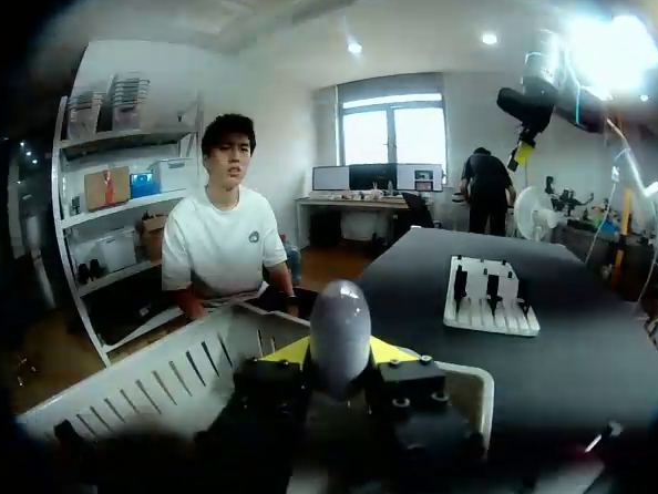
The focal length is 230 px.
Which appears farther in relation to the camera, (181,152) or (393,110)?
(393,110)

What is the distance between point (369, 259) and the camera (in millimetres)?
2807

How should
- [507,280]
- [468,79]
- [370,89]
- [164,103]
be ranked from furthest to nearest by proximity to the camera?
[370,89]
[468,79]
[164,103]
[507,280]

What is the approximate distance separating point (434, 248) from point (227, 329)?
0.59m

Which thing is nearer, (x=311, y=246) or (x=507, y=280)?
(x=507, y=280)

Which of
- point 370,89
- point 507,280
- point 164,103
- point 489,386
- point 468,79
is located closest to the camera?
point 489,386

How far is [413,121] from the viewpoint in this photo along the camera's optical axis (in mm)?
2752

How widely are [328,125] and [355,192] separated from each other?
1.31 metres

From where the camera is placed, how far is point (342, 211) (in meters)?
3.50

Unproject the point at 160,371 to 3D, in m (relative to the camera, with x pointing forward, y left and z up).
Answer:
(0.145, 0.153, -0.110)

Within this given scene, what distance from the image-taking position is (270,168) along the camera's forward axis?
8.843ft

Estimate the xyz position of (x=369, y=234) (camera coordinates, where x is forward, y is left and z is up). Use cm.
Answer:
(336.5, -58.8, 18.7)

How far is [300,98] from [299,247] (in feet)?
7.29

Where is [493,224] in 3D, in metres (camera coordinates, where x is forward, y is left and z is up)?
(1.742, -1.499, 0.216)

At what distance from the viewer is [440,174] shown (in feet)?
7.82

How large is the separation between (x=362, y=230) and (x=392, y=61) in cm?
246.4

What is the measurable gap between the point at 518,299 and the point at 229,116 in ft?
2.61

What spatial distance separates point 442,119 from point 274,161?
2304mm

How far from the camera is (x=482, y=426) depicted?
0.07 metres

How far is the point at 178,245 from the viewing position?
539 mm

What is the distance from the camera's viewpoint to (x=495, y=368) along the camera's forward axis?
184mm

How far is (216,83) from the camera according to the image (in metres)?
1.79

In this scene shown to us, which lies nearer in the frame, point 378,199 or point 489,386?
point 489,386
